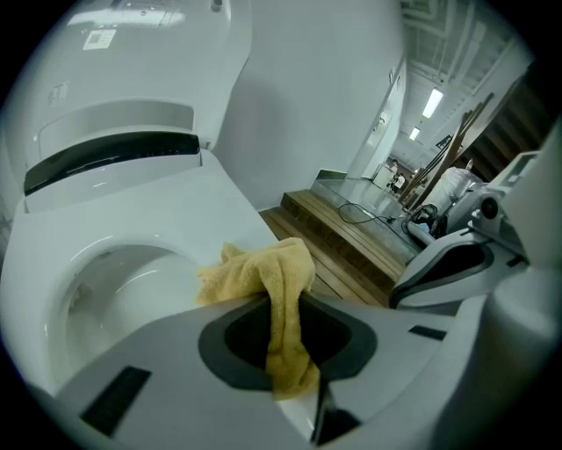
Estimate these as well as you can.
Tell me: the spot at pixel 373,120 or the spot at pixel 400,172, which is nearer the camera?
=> the spot at pixel 373,120
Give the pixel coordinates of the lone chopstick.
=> lone chopstick not visible
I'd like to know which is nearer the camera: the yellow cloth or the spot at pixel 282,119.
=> the yellow cloth
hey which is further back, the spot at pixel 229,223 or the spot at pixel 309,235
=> the spot at pixel 309,235
